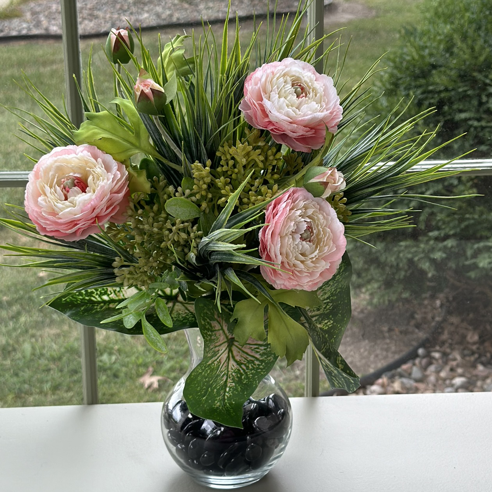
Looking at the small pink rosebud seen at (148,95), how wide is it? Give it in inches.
1.0in
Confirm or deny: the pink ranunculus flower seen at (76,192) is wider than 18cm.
no
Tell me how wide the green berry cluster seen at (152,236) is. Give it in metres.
0.078m
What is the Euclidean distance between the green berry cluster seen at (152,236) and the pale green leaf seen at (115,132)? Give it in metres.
0.096m
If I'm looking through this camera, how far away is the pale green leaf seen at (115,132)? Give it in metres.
0.763m
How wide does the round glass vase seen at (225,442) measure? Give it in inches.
5.0in
